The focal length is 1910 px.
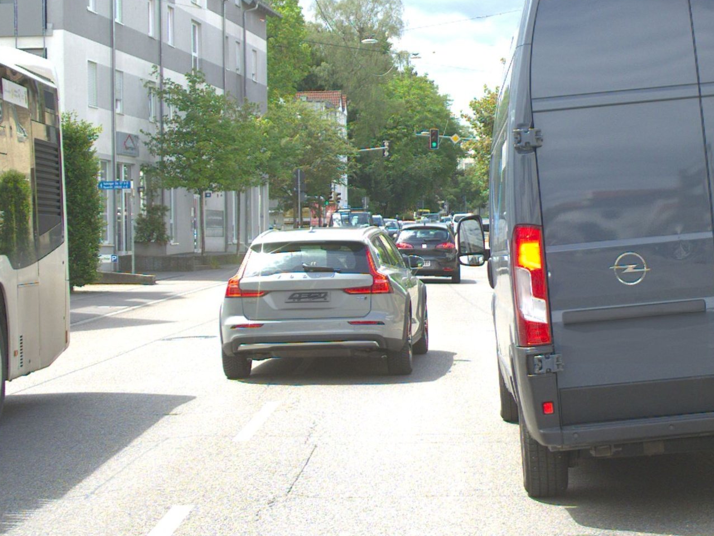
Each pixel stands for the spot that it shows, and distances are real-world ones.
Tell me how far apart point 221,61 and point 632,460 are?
64.7 metres

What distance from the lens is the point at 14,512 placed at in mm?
10163

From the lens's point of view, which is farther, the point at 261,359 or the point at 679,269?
the point at 261,359

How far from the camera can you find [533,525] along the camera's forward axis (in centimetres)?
947

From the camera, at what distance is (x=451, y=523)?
31.4 feet

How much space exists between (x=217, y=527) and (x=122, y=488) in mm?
1464

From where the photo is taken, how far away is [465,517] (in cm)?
978

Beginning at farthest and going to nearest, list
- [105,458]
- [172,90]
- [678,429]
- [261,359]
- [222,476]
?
[172,90]
[261,359]
[105,458]
[222,476]
[678,429]

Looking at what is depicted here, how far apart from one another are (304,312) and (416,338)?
112cm

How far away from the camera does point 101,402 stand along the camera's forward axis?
16729 millimetres

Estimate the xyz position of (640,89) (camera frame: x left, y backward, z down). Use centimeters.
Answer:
(-140, -939, -87)

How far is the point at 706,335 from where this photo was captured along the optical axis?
9256 mm

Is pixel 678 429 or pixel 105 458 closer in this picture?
pixel 678 429

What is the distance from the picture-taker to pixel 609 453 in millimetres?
9641

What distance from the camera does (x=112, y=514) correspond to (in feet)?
32.6

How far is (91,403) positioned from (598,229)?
810 centimetres

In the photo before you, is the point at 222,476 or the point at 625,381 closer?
the point at 625,381

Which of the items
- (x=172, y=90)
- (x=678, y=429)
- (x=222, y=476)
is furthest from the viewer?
(x=172, y=90)

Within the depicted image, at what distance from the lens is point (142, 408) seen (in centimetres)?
1598

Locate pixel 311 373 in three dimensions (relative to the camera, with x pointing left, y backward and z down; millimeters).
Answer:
(463, -19429, 1060)

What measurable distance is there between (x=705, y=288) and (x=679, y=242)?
0.26 m

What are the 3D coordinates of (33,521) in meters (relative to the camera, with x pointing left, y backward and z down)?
(1.67, -9.89, 1.30)

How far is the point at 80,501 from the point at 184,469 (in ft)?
4.79
